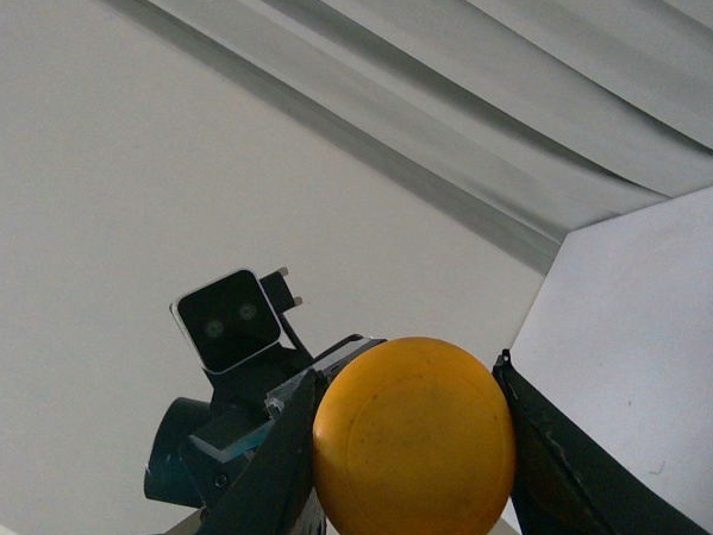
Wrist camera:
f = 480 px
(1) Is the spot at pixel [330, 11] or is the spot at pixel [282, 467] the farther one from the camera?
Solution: the spot at pixel [330, 11]
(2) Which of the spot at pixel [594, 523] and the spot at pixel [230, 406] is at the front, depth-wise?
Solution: the spot at pixel [594, 523]
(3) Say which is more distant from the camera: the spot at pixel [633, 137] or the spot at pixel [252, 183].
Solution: the spot at pixel [252, 183]
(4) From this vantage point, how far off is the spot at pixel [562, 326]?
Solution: roughly 75 centimeters
